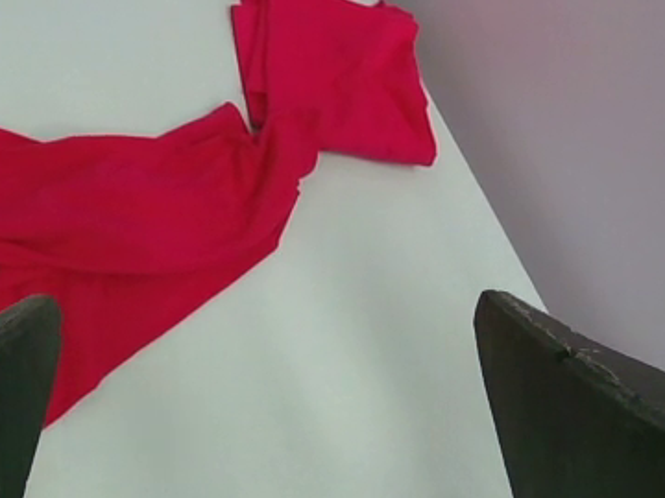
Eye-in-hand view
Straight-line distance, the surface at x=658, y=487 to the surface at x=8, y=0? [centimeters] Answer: I get 71.6 centimeters.
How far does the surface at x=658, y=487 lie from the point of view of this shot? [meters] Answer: Looks like 0.084 meters.
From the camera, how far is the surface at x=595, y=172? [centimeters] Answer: Around 81.6 centimeters.
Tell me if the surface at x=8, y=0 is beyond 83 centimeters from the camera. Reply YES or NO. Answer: NO.
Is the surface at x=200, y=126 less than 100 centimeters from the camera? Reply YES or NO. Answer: YES.
